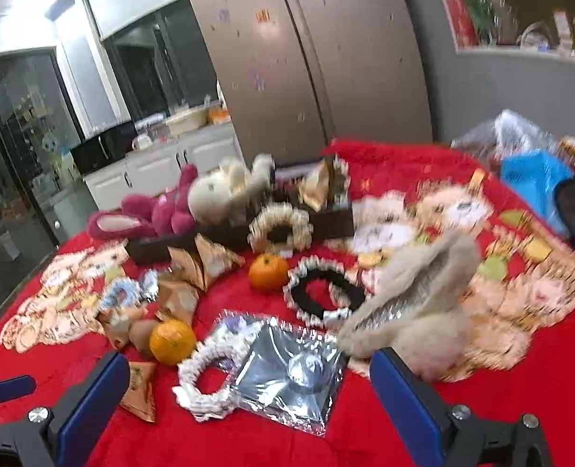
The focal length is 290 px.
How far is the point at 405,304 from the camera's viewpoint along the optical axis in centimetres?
18.4

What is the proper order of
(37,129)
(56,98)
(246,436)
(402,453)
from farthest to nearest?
(56,98) → (37,129) → (246,436) → (402,453)

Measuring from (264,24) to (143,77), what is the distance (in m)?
1.437

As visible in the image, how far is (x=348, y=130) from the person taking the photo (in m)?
1.216

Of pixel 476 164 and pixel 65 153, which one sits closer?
pixel 476 164

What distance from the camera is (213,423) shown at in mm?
164

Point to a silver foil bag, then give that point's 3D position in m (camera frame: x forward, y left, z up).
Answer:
(288,368), at (0.185, -0.002, -0.092)

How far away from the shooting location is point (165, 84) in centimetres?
192.5

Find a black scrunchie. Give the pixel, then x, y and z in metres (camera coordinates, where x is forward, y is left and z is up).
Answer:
(322, 292), at (0.262, -0.032, -0.054)

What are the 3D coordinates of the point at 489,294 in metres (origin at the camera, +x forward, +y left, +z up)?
(0.208, -0.182, -0.047)

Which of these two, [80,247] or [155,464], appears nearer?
[155,464]

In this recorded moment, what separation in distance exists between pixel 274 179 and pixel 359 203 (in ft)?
0.399

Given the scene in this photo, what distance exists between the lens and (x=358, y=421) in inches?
5.88

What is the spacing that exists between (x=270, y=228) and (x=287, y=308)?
98 millimetres

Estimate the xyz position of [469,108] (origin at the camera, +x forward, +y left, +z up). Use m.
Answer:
(0.868, -0.700, 0.488)

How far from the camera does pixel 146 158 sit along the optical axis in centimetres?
174.8

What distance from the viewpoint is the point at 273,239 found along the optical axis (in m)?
0.331

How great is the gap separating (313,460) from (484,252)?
24.9 cm

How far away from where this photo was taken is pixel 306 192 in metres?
0.356
